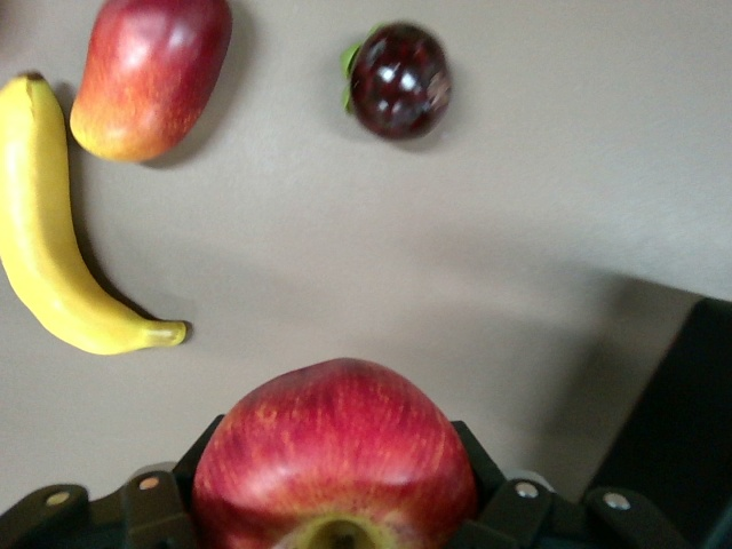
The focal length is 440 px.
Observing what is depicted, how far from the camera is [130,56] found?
0.764 feet

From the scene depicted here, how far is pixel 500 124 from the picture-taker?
10.92 inches

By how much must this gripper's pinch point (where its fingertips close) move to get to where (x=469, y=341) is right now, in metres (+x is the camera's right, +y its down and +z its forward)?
(0.079, -0.020, 0.141)

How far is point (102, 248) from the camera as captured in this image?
312mm

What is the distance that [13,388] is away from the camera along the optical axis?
1.105 feet

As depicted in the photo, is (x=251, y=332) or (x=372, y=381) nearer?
(x=372, y=381)

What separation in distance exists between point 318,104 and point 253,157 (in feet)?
0.18

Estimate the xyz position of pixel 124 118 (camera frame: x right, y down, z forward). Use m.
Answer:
(-0.137, -0.090, 0.246)

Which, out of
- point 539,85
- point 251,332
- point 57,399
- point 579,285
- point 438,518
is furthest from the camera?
point 57,399

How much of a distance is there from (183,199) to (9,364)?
0.19m

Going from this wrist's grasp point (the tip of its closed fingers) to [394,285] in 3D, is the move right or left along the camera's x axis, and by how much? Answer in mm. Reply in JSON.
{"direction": "right", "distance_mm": 27}

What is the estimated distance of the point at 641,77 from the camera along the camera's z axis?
0.875 ft

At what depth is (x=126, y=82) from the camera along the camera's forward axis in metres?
0.24

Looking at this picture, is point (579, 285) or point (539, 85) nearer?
point (539, 85)

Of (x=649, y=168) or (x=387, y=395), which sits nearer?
(x=387, y=395)

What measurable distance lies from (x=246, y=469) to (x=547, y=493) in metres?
0.07

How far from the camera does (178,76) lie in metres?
0.24

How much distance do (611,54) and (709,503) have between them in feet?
0.83

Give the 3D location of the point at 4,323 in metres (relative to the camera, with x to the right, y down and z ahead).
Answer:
(-0.272, 0.033, 0.328)

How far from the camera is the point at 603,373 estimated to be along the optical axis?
304mm

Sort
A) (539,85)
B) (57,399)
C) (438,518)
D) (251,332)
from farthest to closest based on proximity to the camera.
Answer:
(57,399)
(251,332)
(539,85)
(438,518)

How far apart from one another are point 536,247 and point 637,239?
64 millimetres

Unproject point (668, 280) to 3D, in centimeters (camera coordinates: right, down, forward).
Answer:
(19.7, 0.1, 28.9)

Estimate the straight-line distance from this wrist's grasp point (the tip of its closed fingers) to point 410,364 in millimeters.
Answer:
152

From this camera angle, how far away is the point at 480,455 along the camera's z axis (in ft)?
0.42

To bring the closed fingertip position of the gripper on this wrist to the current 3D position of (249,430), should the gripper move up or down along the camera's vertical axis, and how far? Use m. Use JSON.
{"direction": "up", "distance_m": 0.027}

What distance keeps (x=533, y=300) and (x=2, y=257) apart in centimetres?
34.6
